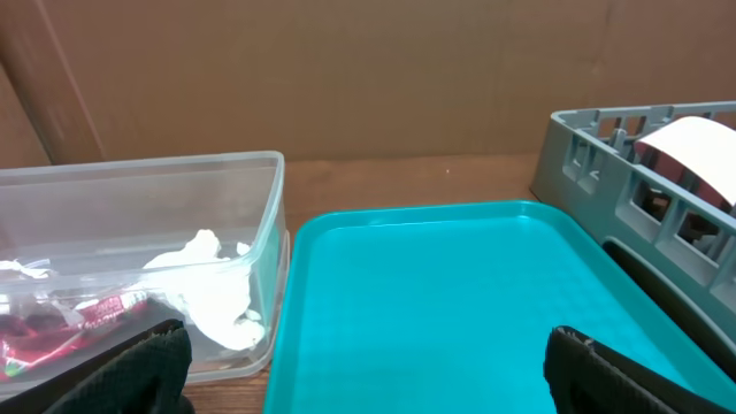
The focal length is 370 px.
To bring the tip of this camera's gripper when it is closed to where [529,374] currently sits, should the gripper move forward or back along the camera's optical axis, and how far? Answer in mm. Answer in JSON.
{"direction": "forward", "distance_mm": 158}

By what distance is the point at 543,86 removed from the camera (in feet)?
1.864

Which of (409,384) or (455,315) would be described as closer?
(409,384)

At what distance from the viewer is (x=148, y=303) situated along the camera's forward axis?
0.241 m

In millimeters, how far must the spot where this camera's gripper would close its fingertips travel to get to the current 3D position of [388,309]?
224

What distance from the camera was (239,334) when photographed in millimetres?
272

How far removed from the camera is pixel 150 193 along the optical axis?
1.260ft

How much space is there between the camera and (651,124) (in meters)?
0.470

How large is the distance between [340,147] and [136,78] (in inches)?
13.08

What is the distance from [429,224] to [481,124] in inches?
10.12

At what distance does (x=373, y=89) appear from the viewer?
57.2 cm

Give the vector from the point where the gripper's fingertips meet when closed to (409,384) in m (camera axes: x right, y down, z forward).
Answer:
(0.029, 0.086, 0.157)

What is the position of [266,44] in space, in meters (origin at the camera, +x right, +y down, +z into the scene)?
(-0.150, -0.239, 0.542)

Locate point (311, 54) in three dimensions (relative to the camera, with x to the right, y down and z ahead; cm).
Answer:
(-8.5, -22.6, 54.9)

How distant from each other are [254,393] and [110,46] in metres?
0.561

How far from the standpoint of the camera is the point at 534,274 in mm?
340

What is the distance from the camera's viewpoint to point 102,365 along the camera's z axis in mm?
68

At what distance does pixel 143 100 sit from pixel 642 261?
2.253ft

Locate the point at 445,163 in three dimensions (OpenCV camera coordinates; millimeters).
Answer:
(116, -67, 564)

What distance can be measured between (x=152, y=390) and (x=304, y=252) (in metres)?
0.301

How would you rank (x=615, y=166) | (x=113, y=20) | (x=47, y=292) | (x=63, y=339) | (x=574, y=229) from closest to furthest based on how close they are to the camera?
(x=47, y=292)
(x=63, y=339)
(x=615, y=166)
(x=574, y=229)
(x=113, y=20)

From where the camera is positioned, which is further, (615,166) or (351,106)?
(351,106)

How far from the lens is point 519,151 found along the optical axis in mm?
586

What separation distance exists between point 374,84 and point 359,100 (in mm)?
34

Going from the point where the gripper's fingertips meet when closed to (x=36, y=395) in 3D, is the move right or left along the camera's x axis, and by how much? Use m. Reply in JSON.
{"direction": "left", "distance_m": 0.052}

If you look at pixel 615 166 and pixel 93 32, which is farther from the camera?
pixel 93 32

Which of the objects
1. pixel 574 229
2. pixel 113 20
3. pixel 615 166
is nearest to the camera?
pixel 615 166
